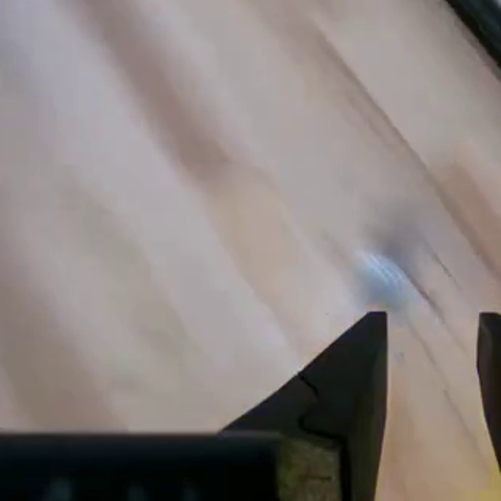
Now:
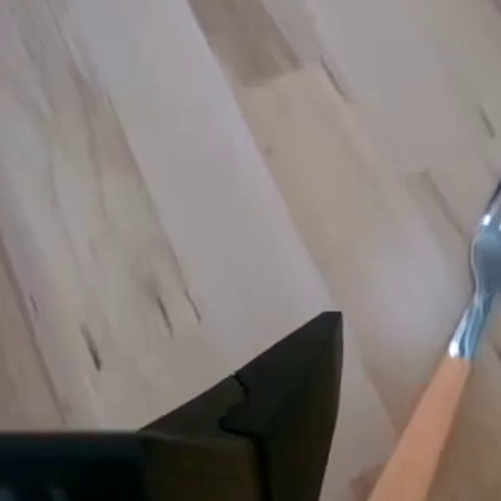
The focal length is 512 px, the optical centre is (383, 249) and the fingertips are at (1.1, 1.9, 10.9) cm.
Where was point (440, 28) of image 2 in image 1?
[320, 125]
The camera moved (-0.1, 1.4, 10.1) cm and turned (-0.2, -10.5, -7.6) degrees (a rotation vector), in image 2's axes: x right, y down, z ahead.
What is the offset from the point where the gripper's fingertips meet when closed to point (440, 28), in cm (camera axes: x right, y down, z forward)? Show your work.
In image 1: (320, 125)
Lens distortion: small
With the camera's turn undone = (320, 125) rotated by (0.2, 10.5, 7.6) degrees = (431, 122)
Parallax in y = 122 − 28 = 94 px
Pixels from centre = 122 − 249 = -127 px
Depth = (focal length × move down − pixels from centre × move ahead) / parallax = (512 × 1.4 − (-127) × 10.1) / 94 = (716.8 − (-1282.7)) / 94 = 1999.5 / 94 = 21.3 cm
Right of the camera = (x − centre x) × depth / focal length = (440 − 383) × 21.3 / 512 = 2.4 cm
Down from the camera = (y − centre y) × depth / focal length = (28 − 249) × 21.3 / 512 = -9.2 cm
From the fingertips = (right, down, depth) − fingertips = (2.4, -9.2, 21.3) − (1.1, 1.9, 10.9) = (1.3, -11.1, 10.4) cm
Between the fingers? no
